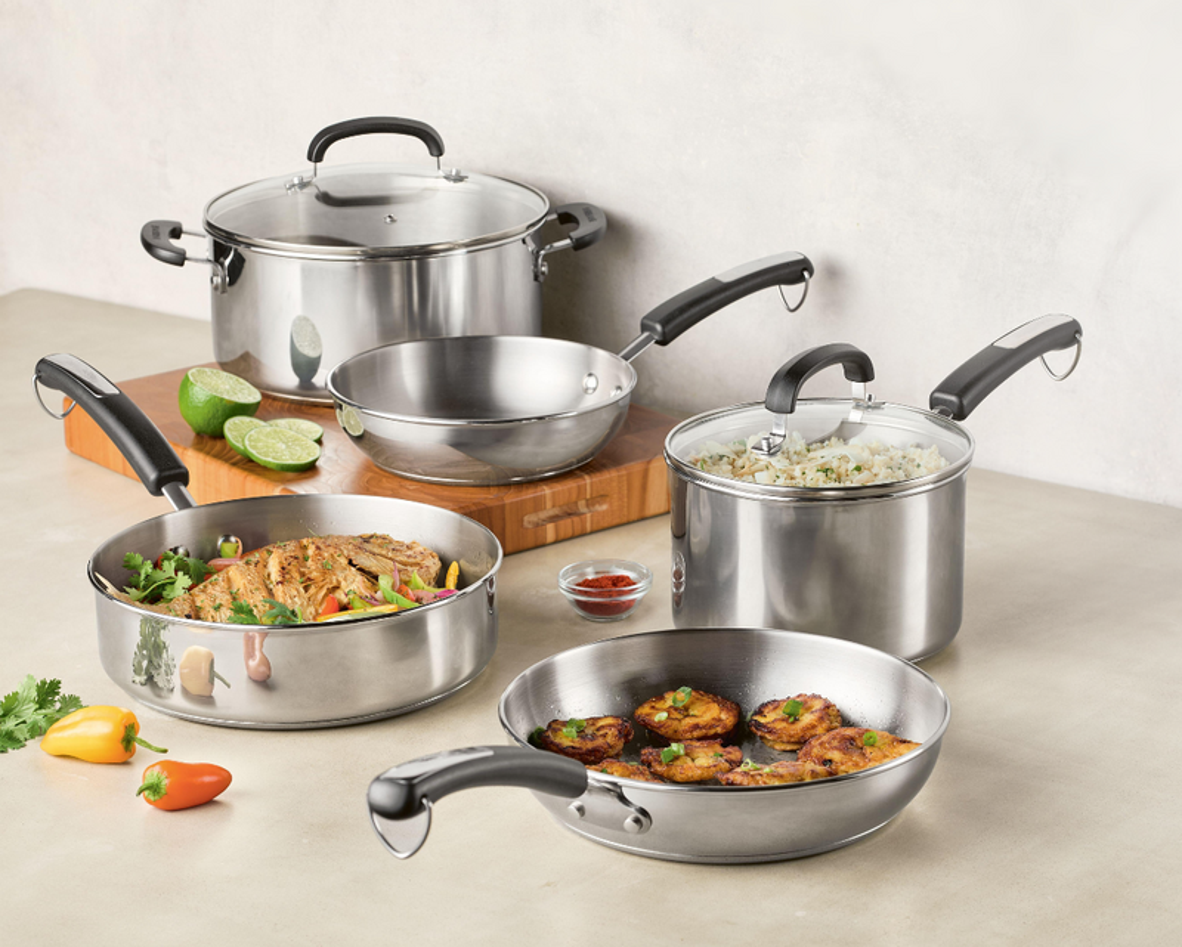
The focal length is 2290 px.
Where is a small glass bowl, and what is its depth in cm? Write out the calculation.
Location: (605, 596)
Endpoints: (559, 588), (652, 585)
Size in pixels = √((652 − 559)² + (588 − 585)²) = 93 px
Real size ≈ 6.0 cm
Distance = focal length × real size ÷ size in pixels = 2290 × 6.0 ÷ 93 = 147.7 cm
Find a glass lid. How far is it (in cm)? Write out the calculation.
Location: (374, 212)
Endpoints: (206, 214), (548, 209)
Size in pixels = √((548 − 206)² + (214 − 209)²) = 342 px
Real size ≈ 27.6 cm
Distance = focal length × real size ÷ size in pixels = 2290 × 27.6 ÷ 342 = 184.8 cm
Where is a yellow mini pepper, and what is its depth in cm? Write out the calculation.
Location: (96, 736)
Endpoints: (42, 737), (166, 749)
Size in pixels = √((166 − 42)² + (749 − 737)²) = 125 px
Real size ≈ 7.0 cm
Distance = focal length × real size ÷ size in pixels = 2290 × 7.0 ÷ 125 = 128.2 cm
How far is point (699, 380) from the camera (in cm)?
190.9
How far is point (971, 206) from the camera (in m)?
1.694
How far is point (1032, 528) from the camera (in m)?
1.632
